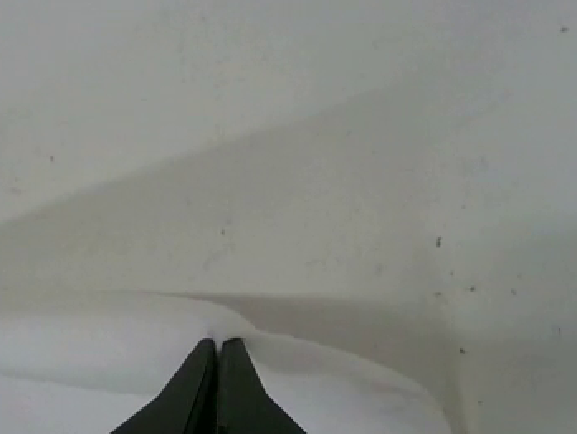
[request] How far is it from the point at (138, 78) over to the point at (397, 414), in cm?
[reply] Roughly 20.1cm
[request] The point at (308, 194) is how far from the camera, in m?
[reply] Roughly 0.270m
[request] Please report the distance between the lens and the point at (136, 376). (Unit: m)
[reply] Roughly 0.322m
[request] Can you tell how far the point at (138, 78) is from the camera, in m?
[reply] Roughly 0.324m
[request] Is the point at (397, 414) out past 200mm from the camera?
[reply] Yes
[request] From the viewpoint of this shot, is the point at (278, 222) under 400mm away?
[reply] Yes
